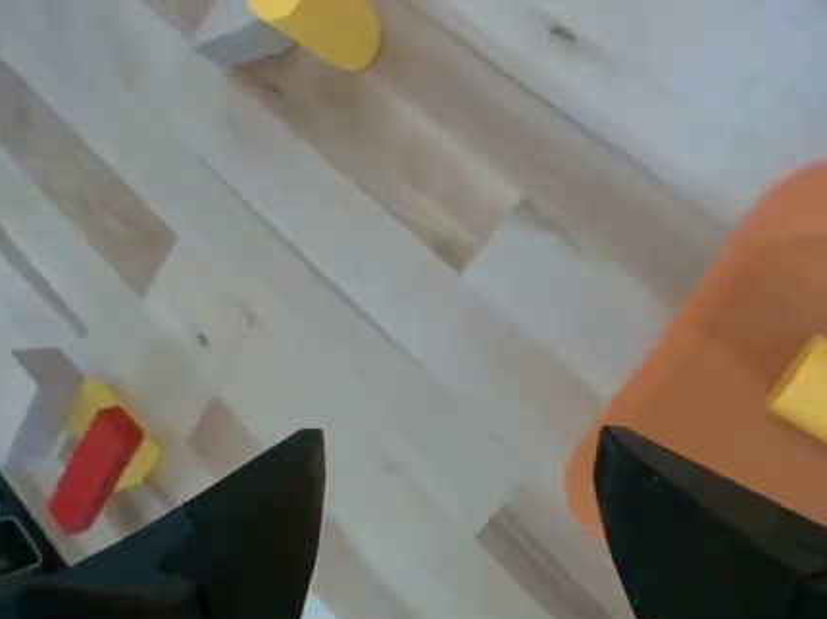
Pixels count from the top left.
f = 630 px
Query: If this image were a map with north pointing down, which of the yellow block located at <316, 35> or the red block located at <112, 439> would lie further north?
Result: the red block
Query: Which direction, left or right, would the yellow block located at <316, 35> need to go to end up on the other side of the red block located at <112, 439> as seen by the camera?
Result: left
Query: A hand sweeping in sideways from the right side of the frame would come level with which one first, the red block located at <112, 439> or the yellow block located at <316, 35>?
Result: the yellow block
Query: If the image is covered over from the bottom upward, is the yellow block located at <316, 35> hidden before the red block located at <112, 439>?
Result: no
